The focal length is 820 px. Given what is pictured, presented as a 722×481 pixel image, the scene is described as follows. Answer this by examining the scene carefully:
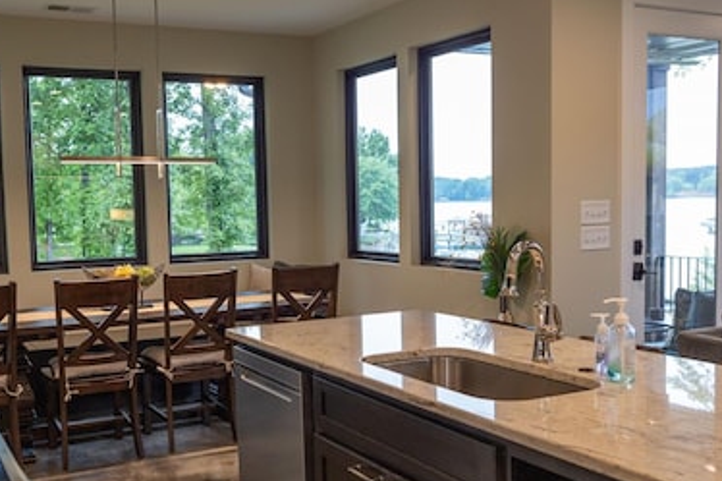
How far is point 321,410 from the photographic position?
8.27 feet

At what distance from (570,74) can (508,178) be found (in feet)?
2.20

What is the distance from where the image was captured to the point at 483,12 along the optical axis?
16.1 ft

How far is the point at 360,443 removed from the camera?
233cm

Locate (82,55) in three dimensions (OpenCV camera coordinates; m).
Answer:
(-2.04, -1.36, 5.94)

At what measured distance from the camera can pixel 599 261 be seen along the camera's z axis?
4.69m

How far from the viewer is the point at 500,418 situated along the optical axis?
70.2 inches

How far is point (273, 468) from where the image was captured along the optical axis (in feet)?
9.31

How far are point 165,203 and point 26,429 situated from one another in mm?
2176

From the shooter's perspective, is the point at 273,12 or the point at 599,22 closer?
the point at 599,22

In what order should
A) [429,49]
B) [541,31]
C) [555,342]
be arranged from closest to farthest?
[555,342] → [541,31] → [429,49]

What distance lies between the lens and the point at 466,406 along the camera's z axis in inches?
74.8

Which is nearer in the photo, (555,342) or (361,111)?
(555,342)

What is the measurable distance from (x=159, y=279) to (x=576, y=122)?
3201mm

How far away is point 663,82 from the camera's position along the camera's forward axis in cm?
496

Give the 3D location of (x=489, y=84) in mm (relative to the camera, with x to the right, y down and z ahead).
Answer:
(768, -940, 5040)

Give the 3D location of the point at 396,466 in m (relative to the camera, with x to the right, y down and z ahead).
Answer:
(0.09, 0.60, 2.16)

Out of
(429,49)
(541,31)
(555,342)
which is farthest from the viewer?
(429,49)

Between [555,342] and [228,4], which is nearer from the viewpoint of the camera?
[555,342]

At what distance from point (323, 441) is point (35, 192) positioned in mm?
4136

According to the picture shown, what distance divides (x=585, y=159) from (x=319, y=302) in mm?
1719

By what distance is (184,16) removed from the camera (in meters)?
5.92

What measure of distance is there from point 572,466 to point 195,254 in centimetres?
517
